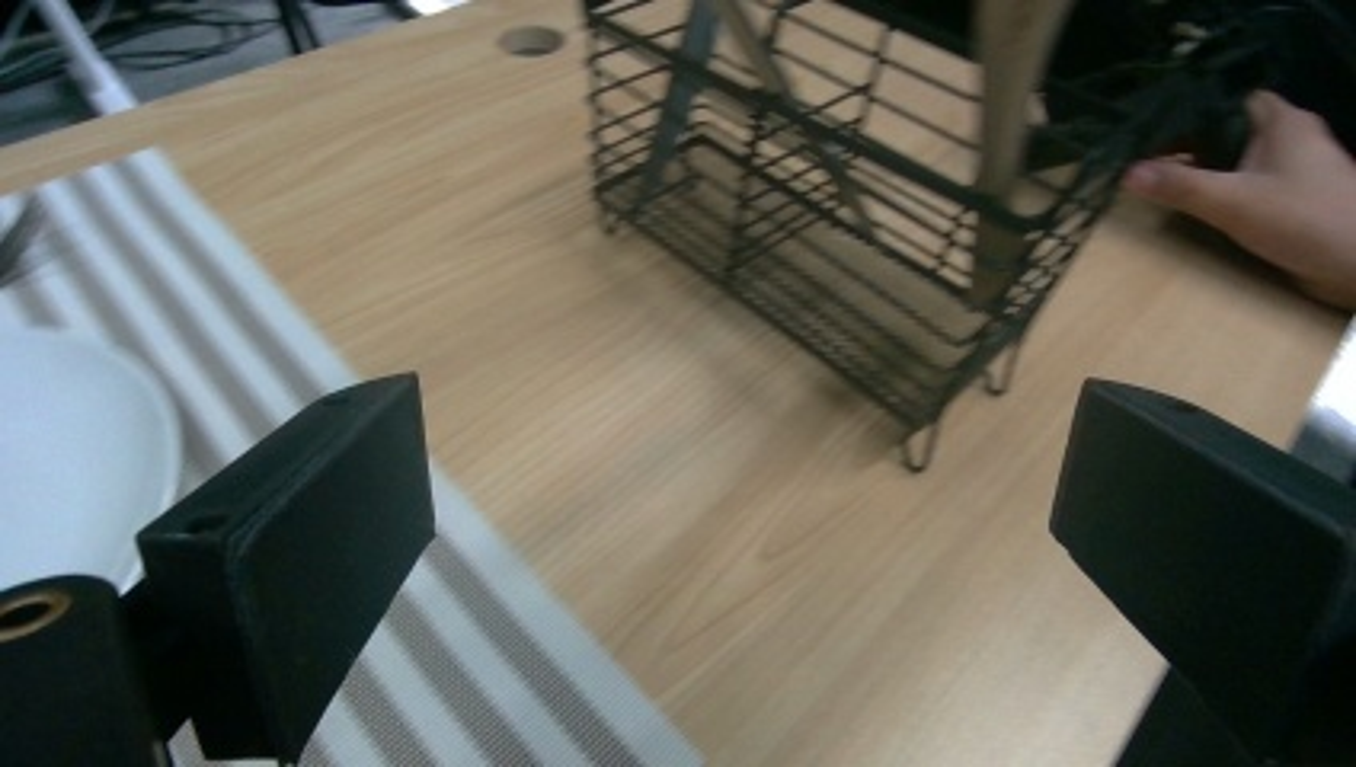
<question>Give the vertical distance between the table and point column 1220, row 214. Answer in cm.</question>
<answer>3.1</answer>
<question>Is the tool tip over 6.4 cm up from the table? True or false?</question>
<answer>True.</answer>
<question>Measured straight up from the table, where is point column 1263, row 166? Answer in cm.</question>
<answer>4.9</answer>
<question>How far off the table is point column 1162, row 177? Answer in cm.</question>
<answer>3.6</answer>
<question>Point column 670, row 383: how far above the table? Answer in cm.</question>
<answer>0.0</answer>
